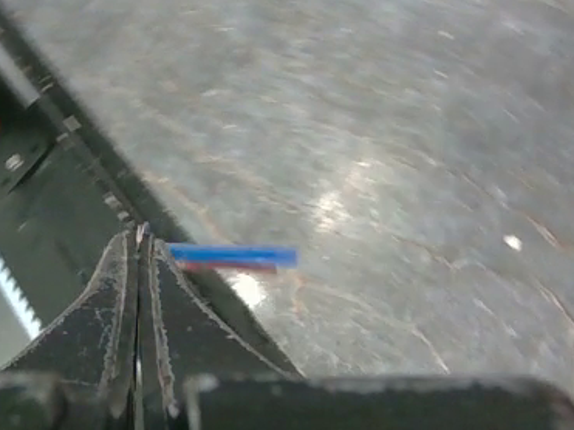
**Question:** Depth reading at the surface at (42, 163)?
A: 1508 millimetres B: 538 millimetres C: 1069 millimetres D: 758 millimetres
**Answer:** B

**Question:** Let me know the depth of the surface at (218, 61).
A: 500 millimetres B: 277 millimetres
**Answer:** A

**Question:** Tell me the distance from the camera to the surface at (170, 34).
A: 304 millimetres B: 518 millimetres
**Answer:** B

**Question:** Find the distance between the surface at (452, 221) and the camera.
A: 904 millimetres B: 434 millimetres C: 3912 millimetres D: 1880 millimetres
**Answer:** B

